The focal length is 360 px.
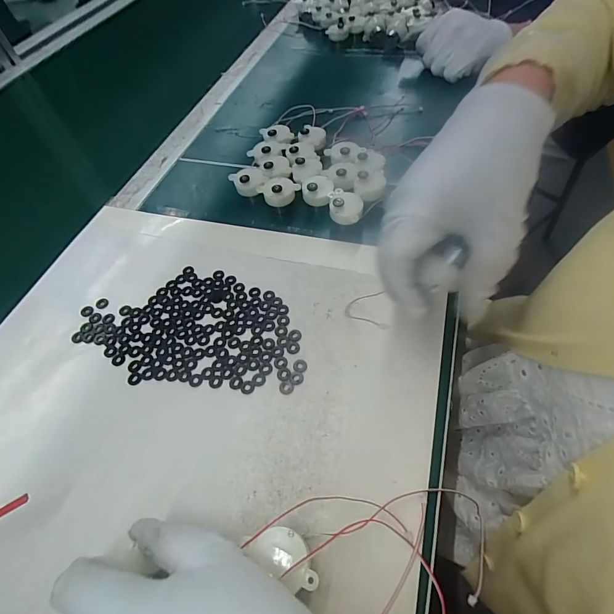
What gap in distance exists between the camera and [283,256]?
34.4 centimetres

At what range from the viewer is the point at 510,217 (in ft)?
0.669

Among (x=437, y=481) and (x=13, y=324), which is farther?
(x=13, y=324)

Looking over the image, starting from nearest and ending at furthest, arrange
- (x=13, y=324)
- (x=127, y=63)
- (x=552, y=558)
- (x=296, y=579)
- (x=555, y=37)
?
(x=296, y=579)
(x=552, y=558)
(x=555, y=37)
(x=13, y=324)
(x=127, y=63)

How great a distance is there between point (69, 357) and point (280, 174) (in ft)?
0.854

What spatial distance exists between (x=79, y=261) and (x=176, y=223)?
0.330ft

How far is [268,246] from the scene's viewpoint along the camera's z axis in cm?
35.3

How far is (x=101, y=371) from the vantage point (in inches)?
11.46

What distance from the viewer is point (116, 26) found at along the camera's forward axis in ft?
2.724

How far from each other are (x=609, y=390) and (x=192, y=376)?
0.868 ft

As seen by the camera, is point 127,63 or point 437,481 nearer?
point 437,481

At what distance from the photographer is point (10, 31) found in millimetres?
899

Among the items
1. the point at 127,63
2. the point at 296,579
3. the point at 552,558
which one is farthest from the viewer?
the point at 127,63

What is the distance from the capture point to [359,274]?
32.2 cm

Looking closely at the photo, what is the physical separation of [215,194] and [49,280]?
7.50 inches

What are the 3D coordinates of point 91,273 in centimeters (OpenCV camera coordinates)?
(-20.8, -3.2, 34.5)

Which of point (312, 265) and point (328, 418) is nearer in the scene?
point (328, 418)

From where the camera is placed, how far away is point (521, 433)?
0.863 feet

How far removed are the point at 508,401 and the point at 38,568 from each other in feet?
1.069

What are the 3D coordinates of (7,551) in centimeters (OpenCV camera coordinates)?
(-18.7, 15.3, 22.3)

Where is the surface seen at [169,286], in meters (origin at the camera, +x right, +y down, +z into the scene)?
(-0.129, -0.019, 0.334)

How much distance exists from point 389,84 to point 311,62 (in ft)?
0.488

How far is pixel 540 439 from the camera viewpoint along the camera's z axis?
236 mm
